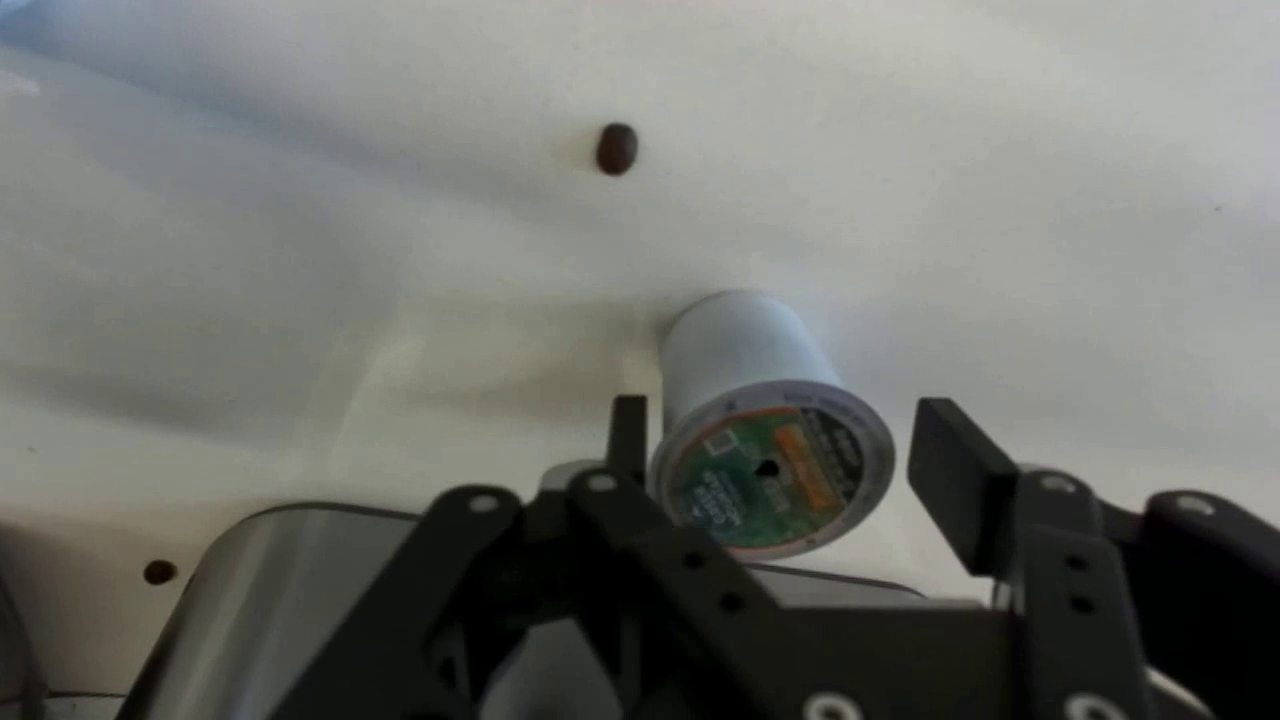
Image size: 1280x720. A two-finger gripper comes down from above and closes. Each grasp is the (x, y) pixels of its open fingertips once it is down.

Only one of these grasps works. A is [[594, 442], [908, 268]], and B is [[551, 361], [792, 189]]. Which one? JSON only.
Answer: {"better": "A", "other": "slips"}

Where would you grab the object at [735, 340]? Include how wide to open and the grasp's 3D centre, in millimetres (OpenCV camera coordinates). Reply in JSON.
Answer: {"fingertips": [[618, 429], [899, 341]], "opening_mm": 68, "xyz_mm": [26, 6, 171]}

